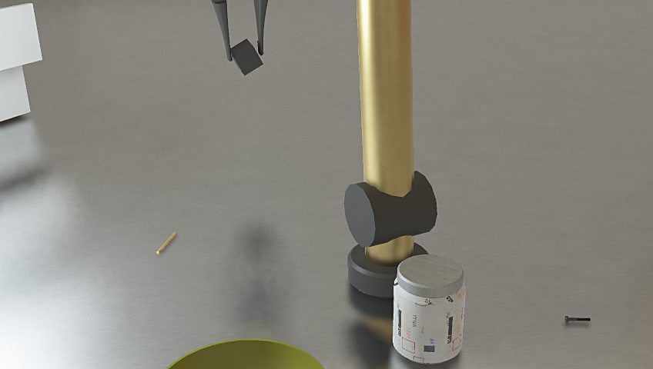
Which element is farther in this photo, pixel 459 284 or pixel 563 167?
pixel 563 167

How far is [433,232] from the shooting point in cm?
111.0

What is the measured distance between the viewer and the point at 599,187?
4.090 ft

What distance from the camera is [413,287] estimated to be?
78.8 centimetres

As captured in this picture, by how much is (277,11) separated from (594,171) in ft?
5.51

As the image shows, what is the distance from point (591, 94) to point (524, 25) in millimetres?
768

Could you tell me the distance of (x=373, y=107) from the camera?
88.2 centimetres

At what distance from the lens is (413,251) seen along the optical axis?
98.5 cm

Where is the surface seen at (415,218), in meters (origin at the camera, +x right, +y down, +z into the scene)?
(0.110, 0.042, 0.923)

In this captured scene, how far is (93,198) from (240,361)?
565 mm

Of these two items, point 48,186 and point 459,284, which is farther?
point 48,186

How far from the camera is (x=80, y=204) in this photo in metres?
1.22

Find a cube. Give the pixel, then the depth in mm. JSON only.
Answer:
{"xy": [246, 57], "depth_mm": 1318}

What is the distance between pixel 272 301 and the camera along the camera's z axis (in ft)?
3.10

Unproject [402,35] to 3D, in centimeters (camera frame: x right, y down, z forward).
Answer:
(8.7, -17.1, 85.6)

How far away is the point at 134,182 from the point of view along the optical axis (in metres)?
1.30

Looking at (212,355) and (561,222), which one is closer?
(212,355)

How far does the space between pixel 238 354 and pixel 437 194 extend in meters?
0.55
